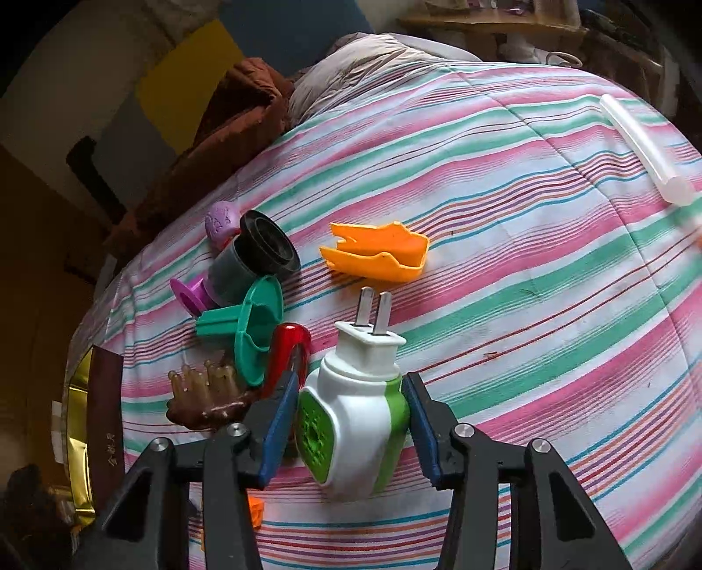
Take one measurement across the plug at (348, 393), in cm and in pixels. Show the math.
Actual span ~ 4.2 cm
Edges: (303, 387), (405, 401)
Apparent span = sqrt((405 - 303)**2 + (401 - 387)**2) = 103 px
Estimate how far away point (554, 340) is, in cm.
11.4
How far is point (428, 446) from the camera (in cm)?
7.4
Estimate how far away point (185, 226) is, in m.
0.333
